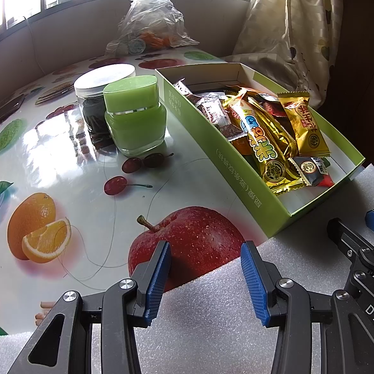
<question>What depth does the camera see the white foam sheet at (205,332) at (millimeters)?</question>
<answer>90 mm</answer>
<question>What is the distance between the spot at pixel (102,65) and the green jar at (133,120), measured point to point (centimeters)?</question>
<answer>36.8 cm</answer>
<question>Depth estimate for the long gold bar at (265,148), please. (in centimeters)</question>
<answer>15.3 cm</answer>
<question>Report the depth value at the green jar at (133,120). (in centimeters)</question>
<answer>14.5 cm</answer>
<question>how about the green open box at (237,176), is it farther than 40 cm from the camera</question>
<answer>nope</answer>
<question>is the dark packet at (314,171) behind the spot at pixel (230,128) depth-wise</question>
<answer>nope</answer>
